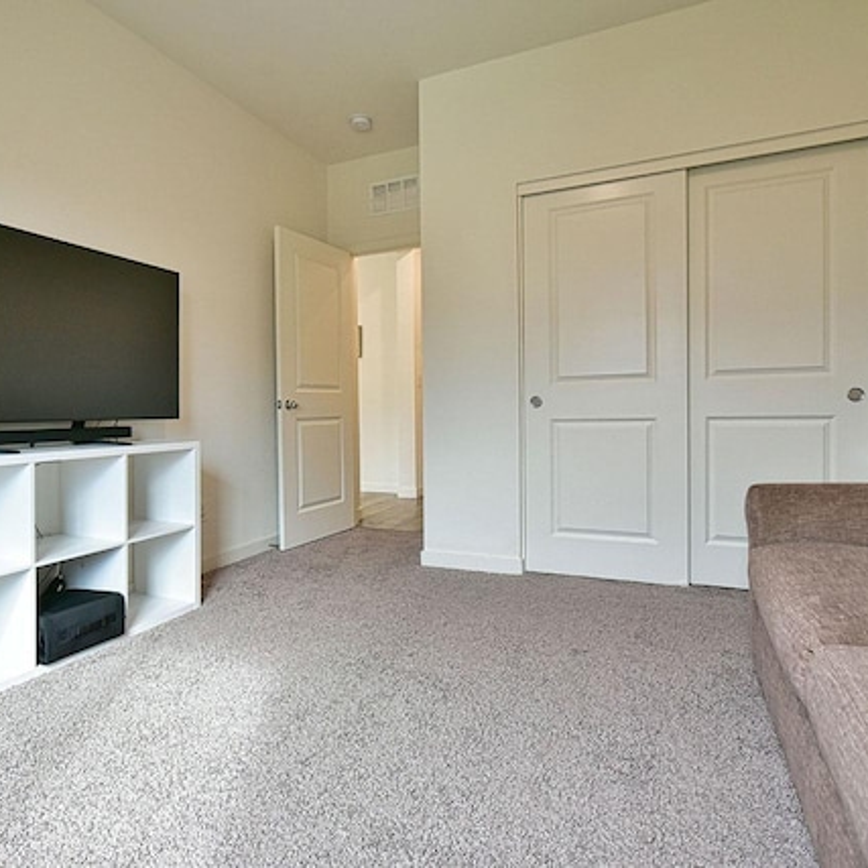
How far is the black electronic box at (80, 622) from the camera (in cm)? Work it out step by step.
Edge pixels: (36, 627), (125, 627)
Actual size ~ 29.0 cm
Size in the image = 125 - 36 = 89 px
Focal length ~ 570 px
Depth = focal length * actual size / size in the image = 570 * 29.0 / 89 = 185.7 cm
